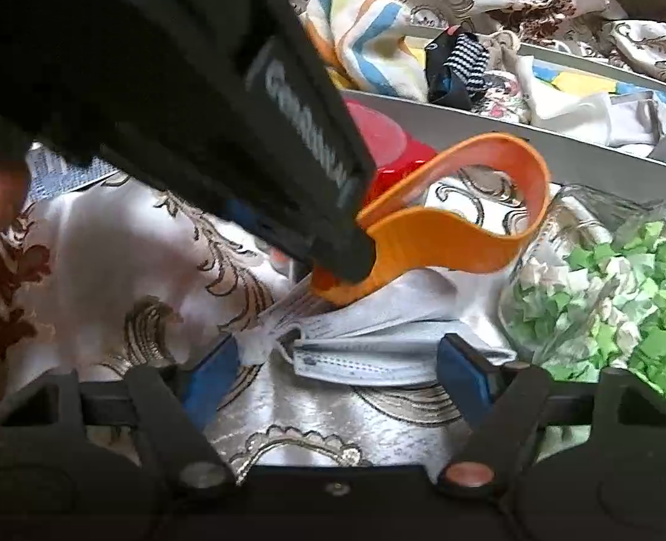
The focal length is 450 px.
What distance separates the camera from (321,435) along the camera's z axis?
0.172 meters

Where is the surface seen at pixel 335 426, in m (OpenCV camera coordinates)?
(0.001, 0.063, 0.175)

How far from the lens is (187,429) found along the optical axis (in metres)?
0.070

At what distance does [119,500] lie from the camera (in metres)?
0.048

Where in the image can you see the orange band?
(464,233)

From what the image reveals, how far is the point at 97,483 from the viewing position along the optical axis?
0.165 feet

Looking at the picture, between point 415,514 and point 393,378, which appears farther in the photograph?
point 393,378

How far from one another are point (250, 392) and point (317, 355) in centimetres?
3.4

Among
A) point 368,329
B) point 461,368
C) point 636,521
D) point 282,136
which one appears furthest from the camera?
point 368,329

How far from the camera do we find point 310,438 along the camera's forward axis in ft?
0.561

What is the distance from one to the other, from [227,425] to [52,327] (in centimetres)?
9.7

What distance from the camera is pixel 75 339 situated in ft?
0.599

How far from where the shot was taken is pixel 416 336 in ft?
0.573

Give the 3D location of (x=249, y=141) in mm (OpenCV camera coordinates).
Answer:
(-15, -23, 78)

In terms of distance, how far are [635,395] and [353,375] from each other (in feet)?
0.387

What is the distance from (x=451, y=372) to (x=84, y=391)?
93 millimetres

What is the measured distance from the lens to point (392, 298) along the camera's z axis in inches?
6.98

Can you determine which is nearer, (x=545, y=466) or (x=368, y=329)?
(x=545, y=466)
